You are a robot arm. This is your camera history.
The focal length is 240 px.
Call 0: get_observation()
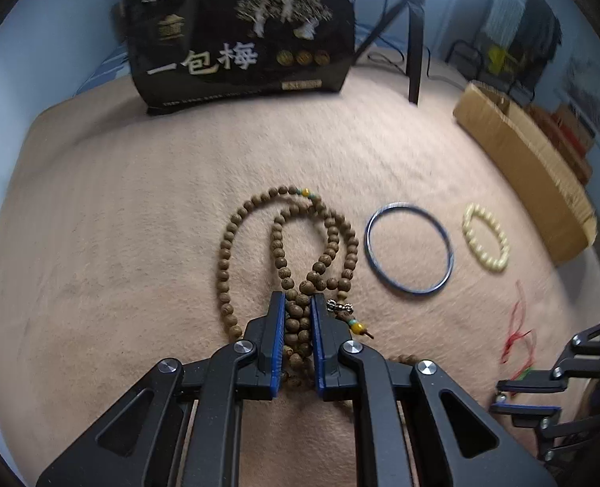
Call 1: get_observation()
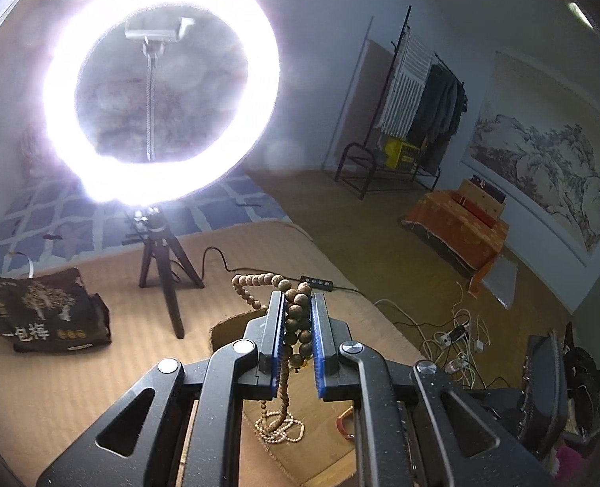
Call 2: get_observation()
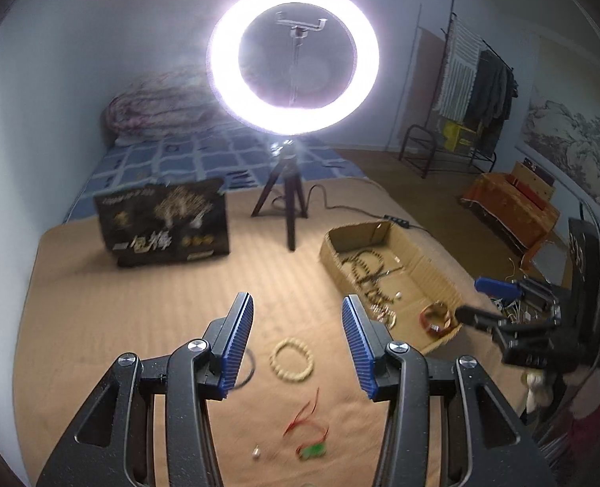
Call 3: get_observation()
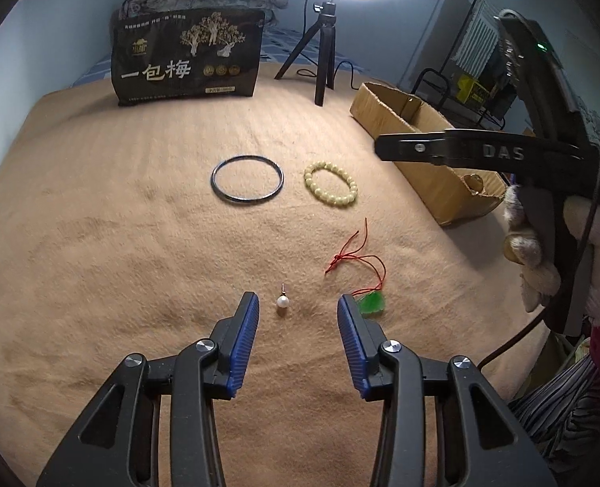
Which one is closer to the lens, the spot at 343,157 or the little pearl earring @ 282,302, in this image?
the little pearl earring @ 282,302
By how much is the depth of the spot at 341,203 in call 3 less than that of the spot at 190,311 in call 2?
0.102 m
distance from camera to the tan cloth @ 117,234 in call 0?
about 0.133 m
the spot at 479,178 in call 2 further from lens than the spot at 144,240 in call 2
yes
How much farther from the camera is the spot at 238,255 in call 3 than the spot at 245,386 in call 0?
0.115 m
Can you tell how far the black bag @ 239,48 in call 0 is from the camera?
about 0.175 m
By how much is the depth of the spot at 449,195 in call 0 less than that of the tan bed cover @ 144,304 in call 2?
0.139 m
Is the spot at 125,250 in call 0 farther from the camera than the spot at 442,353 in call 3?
no
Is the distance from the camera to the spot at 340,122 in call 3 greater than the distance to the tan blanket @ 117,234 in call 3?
yes
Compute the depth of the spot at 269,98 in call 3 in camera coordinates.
about 0.342 m
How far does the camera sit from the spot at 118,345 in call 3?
about 0.118 m
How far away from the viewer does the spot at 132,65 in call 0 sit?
about 0.144 m
